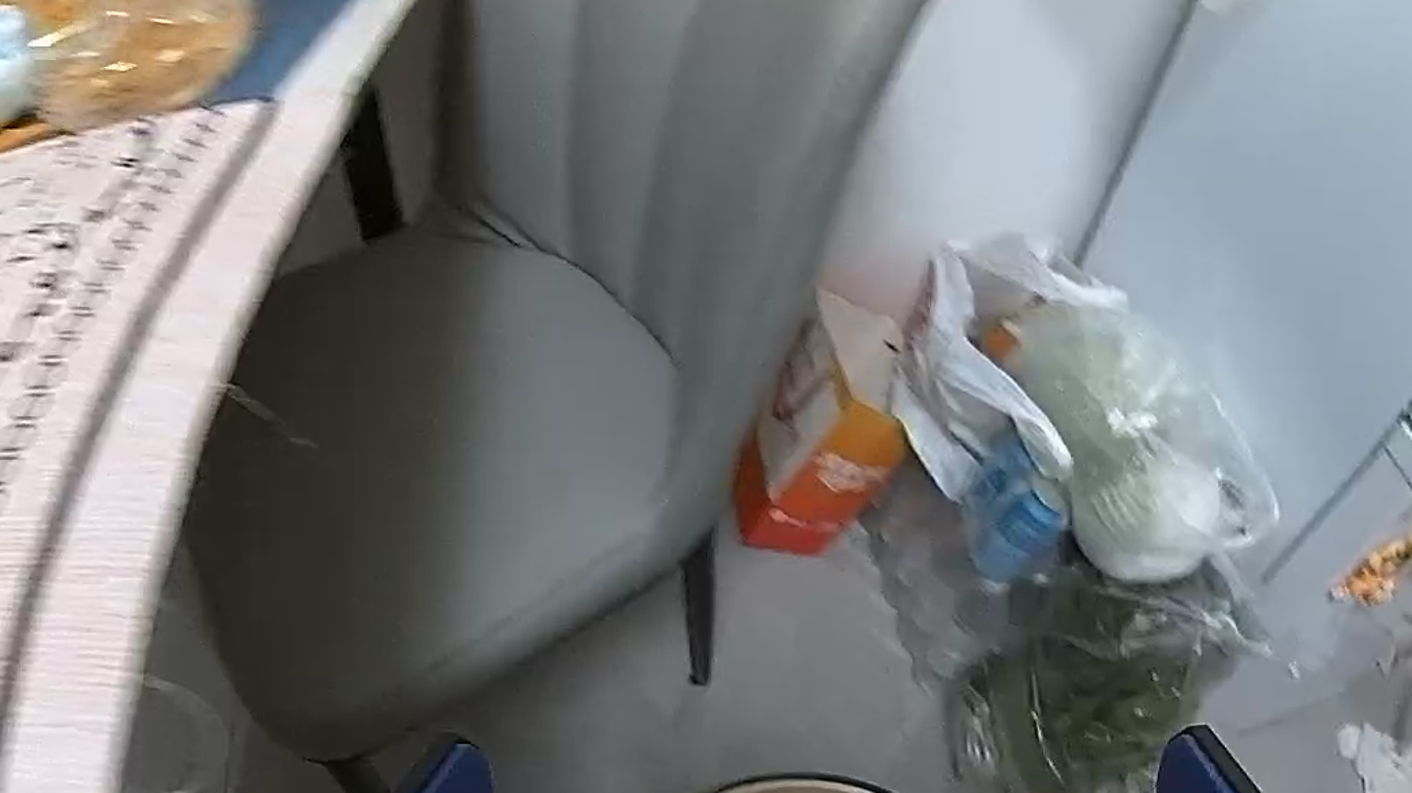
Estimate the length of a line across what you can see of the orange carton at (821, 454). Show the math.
Physical span ≈ 32.0 cm
Edges: (776, 549), (887, 319)
Apparent span = √((887 − 776)² + (549 − 319)²) = 255 px
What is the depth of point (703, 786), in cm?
88.2
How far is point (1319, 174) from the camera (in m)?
0.634
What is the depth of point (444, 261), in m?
0.664
